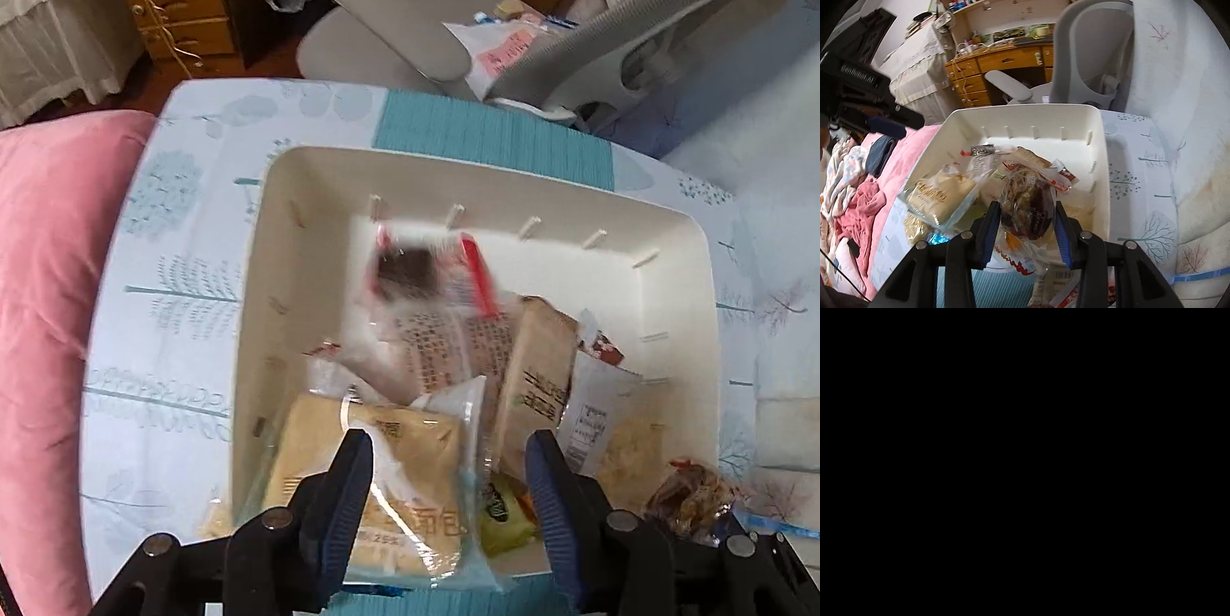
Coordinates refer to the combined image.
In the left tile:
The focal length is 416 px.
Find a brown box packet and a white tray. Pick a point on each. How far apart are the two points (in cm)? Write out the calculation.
Brown box packet: pixel (537, 379), depth ≈ 26.9 cm
White tray: pixel (487, 169), depth ≈ 24.4 cm
Difference in the image plane ≈ 13.7 cm
Depth difference = 26.9 - 24.4 = 2.5 cm
Total distance = sqrt(difference in the image plane^2 + depth difference^2) = sqrt(13.7^2 + 2.5^2) = 13.9 cm
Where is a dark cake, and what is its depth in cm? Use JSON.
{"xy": [420, 277], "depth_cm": 28.9}
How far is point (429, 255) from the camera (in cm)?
31.0
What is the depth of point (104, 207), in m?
0.399
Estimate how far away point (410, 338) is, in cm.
26.5
